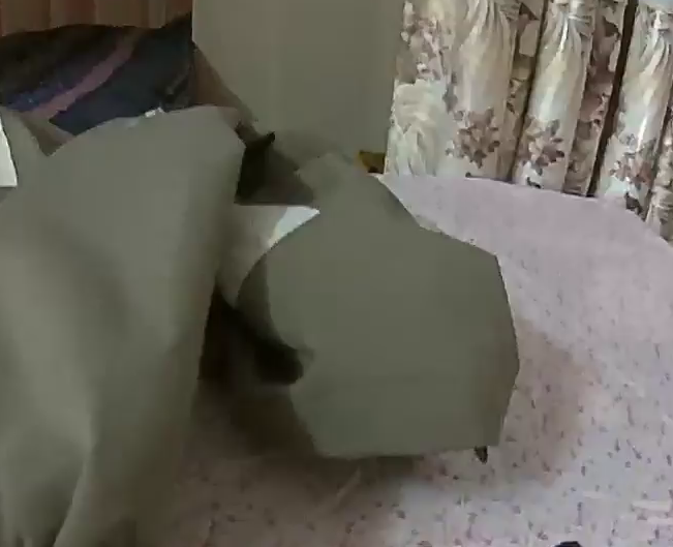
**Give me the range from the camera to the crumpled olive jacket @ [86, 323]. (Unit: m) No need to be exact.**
That's 0.21 m.

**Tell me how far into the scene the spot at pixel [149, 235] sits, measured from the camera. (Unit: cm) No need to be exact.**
Maybe 25 cm.

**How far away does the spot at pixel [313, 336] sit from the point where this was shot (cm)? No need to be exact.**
Looks like 24 cm.

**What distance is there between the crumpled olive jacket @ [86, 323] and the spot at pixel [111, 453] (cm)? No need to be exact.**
~6 cm

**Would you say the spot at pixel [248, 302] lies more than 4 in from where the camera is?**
yes

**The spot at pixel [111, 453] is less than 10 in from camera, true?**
yes

